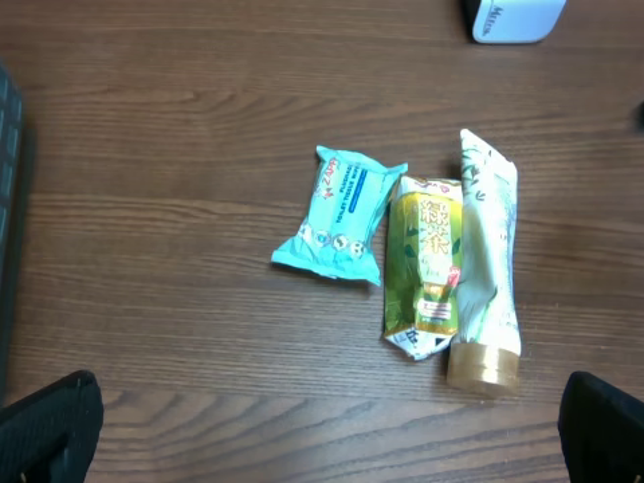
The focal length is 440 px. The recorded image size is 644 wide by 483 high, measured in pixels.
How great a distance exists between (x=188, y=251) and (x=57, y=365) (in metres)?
0.129

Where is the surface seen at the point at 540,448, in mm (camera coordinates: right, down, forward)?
(159, 151, 314)

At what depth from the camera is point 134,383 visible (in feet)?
1.062

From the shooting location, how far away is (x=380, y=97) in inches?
17.37

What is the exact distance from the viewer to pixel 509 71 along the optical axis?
1.514ft

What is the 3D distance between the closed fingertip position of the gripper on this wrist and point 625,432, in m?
0.056

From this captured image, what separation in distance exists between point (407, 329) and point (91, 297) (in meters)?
0.249

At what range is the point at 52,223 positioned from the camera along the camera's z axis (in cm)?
37.3

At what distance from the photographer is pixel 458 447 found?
12.31 inches

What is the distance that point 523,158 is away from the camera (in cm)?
41.7

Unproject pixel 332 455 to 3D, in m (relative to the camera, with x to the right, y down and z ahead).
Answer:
(0.007, 0.152, 0.308)

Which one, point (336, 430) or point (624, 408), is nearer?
point (624, 408)

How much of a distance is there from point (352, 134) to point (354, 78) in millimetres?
72

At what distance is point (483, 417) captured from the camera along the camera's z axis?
12.65 inches

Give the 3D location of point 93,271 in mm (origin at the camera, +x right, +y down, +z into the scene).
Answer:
(-188, 25, 357)

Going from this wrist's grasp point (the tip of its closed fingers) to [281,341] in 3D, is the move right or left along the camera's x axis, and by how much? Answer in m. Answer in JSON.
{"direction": "left", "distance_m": 0.031}

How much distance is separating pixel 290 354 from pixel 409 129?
0.243m

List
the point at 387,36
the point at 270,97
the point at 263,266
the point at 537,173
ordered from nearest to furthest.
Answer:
the point at 263,266, the point at 537,173, the point at 270,97, the point at 387,36

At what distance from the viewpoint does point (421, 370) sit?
1.094 ft

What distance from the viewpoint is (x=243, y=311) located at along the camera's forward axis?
0.348 m

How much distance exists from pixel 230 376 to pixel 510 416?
0.212 meters

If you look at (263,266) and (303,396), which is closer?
(303,396)

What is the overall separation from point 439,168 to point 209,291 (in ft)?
0.772

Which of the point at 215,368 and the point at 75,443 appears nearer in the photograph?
the point at 75,443

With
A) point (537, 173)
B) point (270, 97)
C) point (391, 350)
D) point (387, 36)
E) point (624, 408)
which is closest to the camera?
point (624, 408)

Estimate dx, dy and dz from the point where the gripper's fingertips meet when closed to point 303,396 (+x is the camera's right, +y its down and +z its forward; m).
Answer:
(-0.013, 0.081, 0.228)

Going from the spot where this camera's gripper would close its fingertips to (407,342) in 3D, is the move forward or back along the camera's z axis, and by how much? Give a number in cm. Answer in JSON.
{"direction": "forward", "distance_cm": 22.1}
